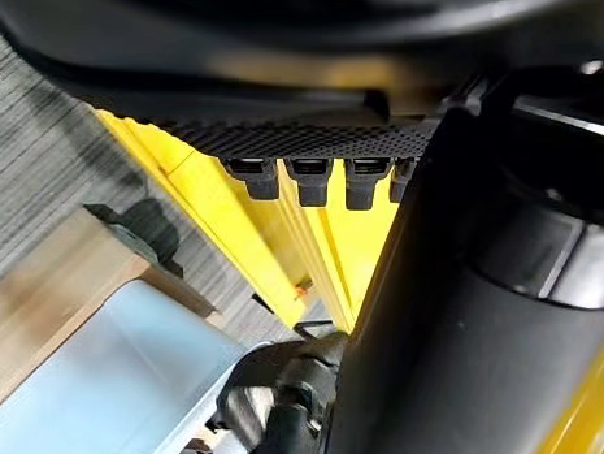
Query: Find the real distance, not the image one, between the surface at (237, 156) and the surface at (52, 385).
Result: 780 millimeters
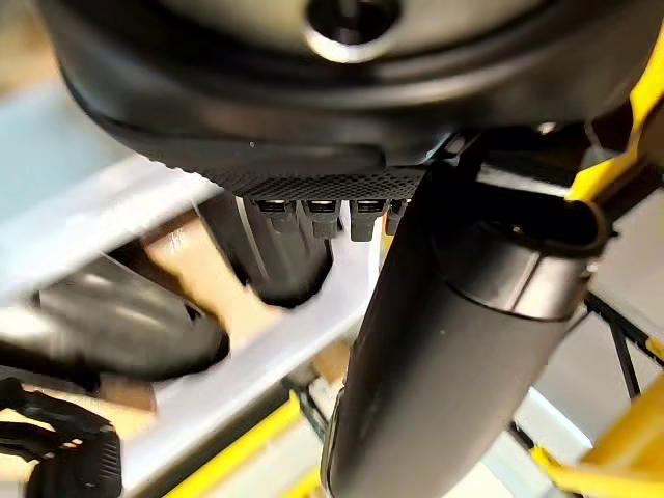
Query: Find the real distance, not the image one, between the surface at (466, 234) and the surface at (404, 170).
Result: 28 millimeters
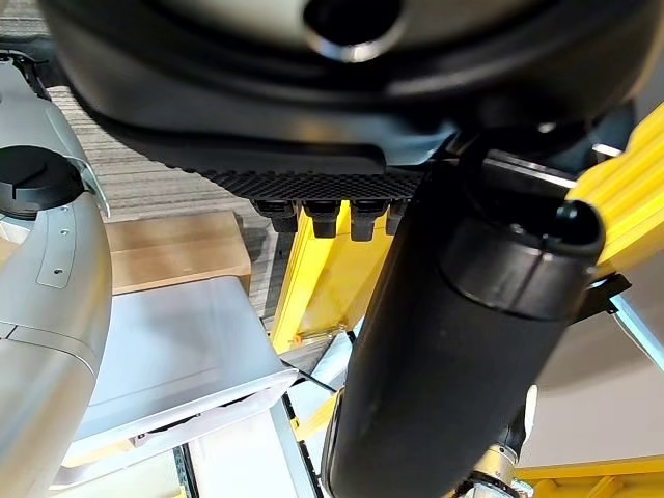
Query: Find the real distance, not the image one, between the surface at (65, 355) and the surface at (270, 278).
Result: 1032 millimeters
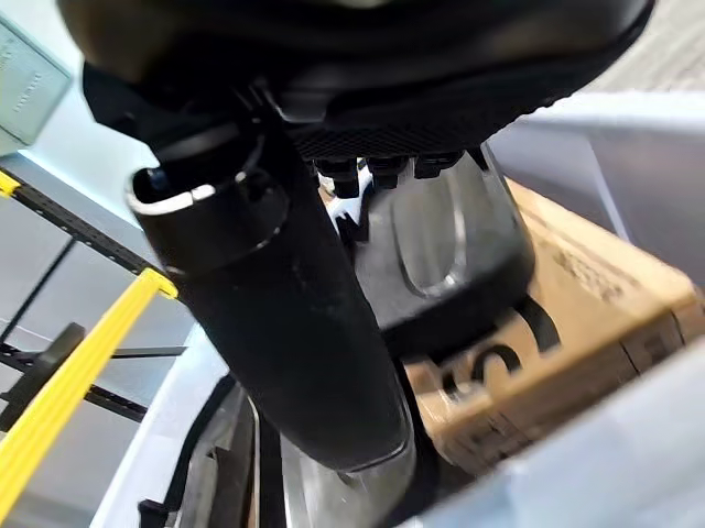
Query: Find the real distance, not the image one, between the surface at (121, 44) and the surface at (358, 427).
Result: 93 millimeters
